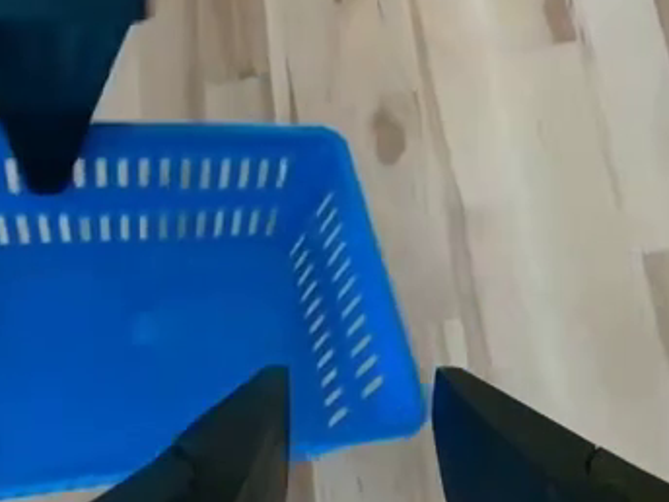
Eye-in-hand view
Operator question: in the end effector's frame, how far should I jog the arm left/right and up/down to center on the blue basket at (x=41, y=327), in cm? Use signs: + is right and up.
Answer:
(-10.8, -3.4)
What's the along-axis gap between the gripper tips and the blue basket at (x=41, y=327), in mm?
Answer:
108
